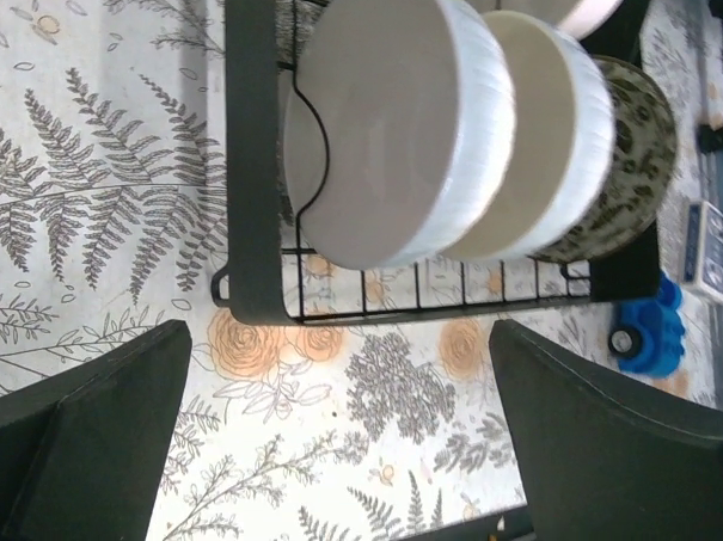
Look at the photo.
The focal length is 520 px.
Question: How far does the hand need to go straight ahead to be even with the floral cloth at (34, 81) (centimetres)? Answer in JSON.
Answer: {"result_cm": 10.7}

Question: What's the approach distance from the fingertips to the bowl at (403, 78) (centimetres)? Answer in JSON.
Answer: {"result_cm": 9.1}

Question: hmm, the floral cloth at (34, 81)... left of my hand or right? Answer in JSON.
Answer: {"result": "left"}

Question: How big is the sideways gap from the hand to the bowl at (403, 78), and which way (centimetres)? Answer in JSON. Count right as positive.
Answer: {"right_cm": 2.1}

